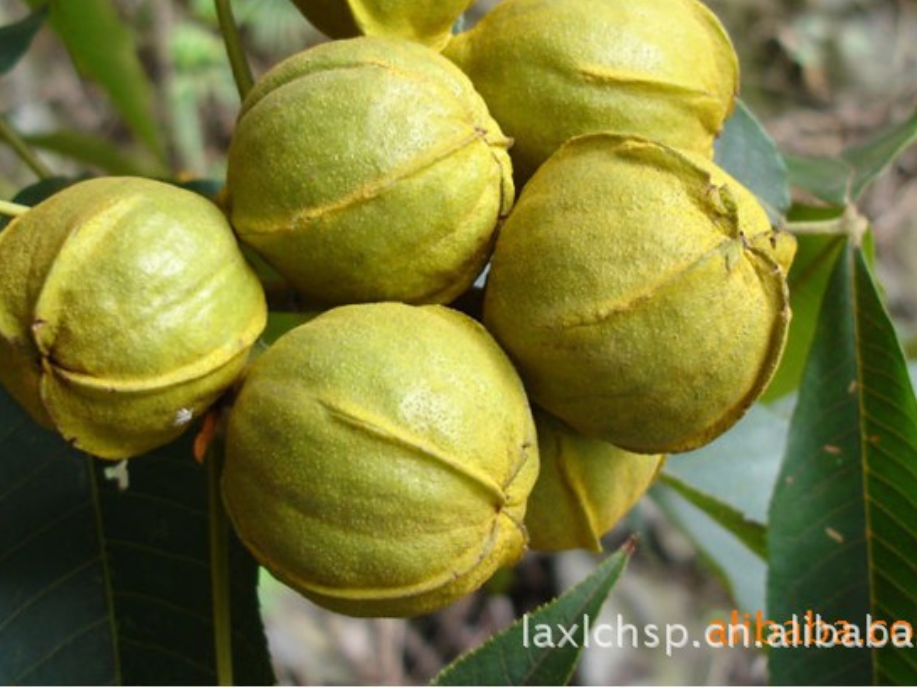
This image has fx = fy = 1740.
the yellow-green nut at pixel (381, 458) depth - 19.0 cm
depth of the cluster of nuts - 20.0 cm
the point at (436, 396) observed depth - 19.2 cm
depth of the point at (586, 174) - 20.1 cm
